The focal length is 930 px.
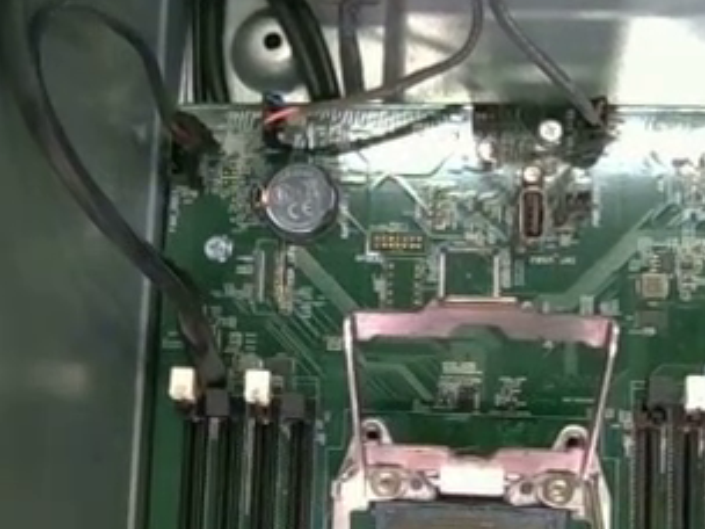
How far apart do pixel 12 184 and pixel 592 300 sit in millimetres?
155

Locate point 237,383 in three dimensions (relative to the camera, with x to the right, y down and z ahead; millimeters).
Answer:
(-32, 34, 260)

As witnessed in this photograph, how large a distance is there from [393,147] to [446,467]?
93 mm

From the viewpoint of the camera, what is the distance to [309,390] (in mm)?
260

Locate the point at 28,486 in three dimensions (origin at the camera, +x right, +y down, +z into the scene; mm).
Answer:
(-68, 47, 192)

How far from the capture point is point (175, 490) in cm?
25.9

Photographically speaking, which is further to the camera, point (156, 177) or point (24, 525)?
point (156, 177)

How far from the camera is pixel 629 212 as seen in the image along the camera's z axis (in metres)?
0.260

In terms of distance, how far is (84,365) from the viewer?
22.2 cm

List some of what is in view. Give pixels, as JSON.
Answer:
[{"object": "cover", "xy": [485, 323]}]

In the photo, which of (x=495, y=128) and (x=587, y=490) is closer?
(x=587, y=490)

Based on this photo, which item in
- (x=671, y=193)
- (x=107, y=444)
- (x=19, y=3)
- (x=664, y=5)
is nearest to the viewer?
(x=19, y=3)

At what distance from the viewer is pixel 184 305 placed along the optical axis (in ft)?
0.724

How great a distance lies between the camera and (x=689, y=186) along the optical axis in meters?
0.259

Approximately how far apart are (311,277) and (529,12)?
0.107 m

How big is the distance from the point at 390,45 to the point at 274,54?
3.7cm

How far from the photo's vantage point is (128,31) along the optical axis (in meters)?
0.219

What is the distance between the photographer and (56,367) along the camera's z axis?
0.206m
